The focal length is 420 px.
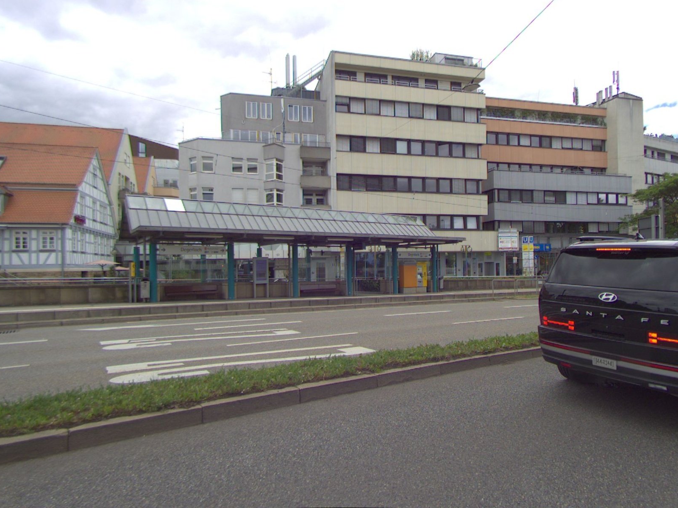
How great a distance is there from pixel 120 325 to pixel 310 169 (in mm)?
37351

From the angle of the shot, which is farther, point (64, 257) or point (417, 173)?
point (417, 173)

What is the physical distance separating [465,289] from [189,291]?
59.4 ft

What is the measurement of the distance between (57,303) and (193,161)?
2578 cm

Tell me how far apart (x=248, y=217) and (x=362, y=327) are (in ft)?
44.7

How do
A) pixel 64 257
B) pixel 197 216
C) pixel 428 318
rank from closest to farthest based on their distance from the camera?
1. pixel 428 318
2. pixel 197 216
3. pixel 64 257

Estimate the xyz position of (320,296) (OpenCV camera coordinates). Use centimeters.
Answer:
(-89, 207, 2084)

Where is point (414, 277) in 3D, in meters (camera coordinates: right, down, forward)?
(4.92, 1.47, 27.17)

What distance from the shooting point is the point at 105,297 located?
1799cm

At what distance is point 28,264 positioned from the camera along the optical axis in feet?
97.6

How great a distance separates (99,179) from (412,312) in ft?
114

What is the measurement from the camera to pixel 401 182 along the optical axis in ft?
151

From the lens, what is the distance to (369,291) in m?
27.1

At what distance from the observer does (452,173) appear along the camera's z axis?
45.0 m

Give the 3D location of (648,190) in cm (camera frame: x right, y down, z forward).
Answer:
(3087, -609, 4098)

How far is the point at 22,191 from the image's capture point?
3109 cm

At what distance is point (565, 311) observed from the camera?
4065 mm

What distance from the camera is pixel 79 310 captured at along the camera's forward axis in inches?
589

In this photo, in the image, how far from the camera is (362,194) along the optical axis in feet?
140

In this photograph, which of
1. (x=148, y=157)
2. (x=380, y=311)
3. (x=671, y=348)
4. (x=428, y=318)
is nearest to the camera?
(x=671, y=348)

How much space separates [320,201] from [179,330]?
37.3 meters

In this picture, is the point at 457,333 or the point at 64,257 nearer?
the point at 457,333

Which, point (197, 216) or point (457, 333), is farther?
point (197, 216)
